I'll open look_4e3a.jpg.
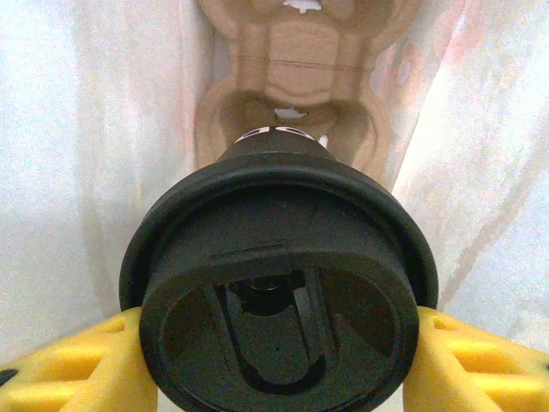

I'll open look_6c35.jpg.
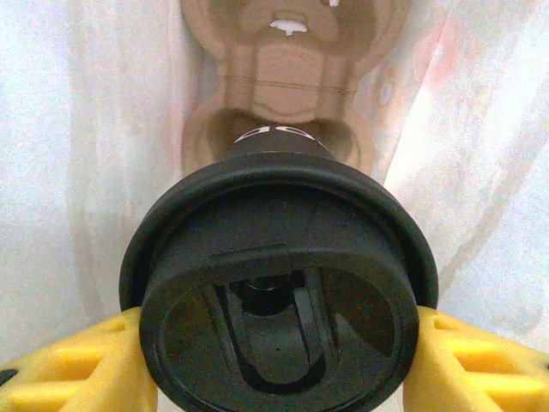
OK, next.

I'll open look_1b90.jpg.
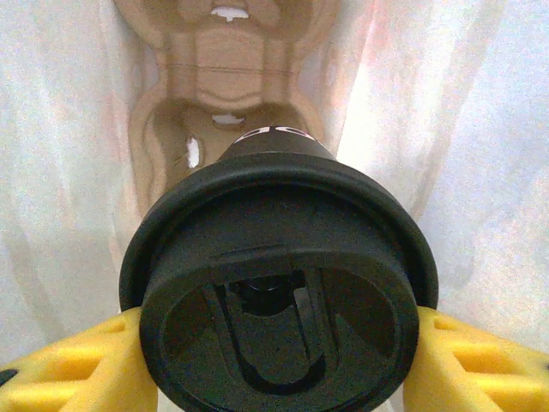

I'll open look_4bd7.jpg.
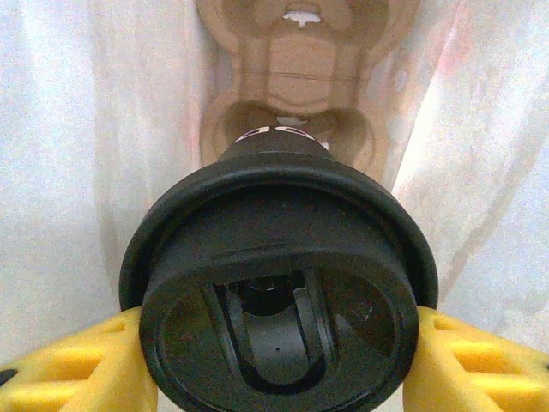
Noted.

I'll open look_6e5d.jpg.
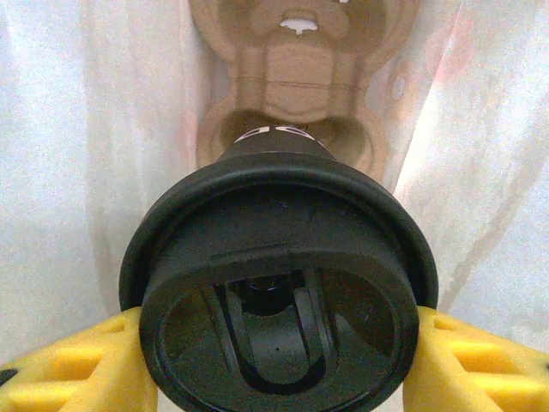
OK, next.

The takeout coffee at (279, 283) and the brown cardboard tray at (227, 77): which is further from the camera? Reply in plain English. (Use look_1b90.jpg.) Comparing the brown cardboard tray at (227, 77) and the takeout coffee at (279, 283), the more distant object is the brown cardboard tray.
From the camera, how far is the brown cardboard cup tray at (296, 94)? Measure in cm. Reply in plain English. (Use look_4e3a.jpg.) Seen from the camera, the brown cardboard cup tray at (296, 94) lies at a depth of 22 cm.
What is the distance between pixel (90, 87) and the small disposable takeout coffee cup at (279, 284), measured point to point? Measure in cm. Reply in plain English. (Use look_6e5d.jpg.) Going straight from pixel (90, 87) to the small disposable takeout coffee cup at (279, 284) covers 20 cm.
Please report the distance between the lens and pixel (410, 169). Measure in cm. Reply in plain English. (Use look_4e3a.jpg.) Pixel (410, 169) sits 24 cm from the camera.
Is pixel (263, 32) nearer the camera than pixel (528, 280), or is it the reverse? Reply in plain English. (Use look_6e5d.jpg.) In the comparison between pixel (263, 32) and pixel (528, 280), the closer to the camera is pixel (263, 32).
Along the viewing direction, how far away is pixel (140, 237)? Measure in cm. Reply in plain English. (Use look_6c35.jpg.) The camera sees pixel (140, 237) at a depth of 8 cm.
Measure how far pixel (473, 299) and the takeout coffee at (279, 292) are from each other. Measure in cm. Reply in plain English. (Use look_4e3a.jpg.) Going straight from pixel (473, 299) to the takeout coffee at (279, 292) covers 29 cm.
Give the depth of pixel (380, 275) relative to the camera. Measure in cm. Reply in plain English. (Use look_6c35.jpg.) The image puts pixel (380, 275) at a depth of 7 cm.
